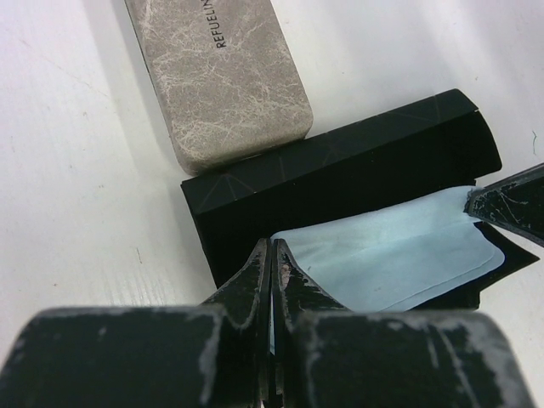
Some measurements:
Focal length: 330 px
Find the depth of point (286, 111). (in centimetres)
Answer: 15.4
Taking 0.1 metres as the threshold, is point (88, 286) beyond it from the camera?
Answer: Yep
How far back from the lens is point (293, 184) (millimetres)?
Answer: 151
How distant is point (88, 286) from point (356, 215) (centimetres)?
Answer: 13.3
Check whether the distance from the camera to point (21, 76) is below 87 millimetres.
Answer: Nope
